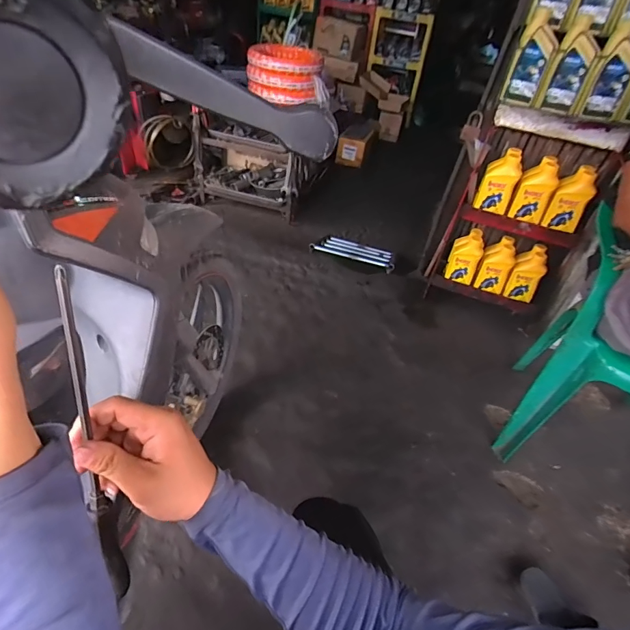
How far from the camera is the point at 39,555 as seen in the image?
20.4 cm

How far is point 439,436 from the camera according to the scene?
1.17 metres

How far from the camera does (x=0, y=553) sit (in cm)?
19.1

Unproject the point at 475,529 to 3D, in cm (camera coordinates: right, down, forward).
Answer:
(40.4, 53.9, 101.9)

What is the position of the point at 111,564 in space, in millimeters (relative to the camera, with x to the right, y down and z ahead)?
(-174, 213, 347)

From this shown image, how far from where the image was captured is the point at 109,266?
0.30 m

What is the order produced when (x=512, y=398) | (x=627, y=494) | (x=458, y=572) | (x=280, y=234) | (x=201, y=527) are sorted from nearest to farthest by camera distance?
(x=201, y=527), (x=458, y=572), (x=627, y=494), (x=512, y=398), (x=280, y=234)

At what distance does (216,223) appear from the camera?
82.2 centimetres

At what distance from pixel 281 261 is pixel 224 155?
1.12m

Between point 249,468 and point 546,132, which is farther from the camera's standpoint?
point 546,132

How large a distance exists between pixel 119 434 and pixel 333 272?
4.870 ft

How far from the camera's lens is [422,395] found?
1259 millimetres

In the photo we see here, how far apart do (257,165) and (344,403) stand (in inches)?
65.84

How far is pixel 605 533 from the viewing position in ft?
3.41

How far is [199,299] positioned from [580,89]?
109.1 centimetres

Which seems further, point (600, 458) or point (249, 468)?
point (600, 458)

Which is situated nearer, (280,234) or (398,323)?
(398,323)

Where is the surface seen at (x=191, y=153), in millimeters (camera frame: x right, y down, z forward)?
(-730, -957, 2397)

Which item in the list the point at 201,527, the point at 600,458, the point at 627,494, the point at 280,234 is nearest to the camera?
the point at 201,527

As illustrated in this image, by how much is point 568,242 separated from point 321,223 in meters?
1.29

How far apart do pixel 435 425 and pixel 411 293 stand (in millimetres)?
650

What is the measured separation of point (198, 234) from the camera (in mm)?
756

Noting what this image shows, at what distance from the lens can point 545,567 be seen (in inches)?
38.16
